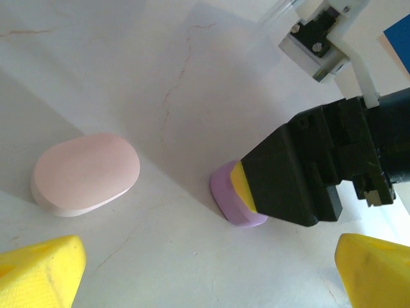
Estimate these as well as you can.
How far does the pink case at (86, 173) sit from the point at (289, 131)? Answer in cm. 11.5
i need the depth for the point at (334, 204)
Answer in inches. 5.6
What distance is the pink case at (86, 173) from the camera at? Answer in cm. 13.7
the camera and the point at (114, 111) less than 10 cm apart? nope
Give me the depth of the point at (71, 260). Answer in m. 0.087
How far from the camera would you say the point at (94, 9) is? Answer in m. 0.225
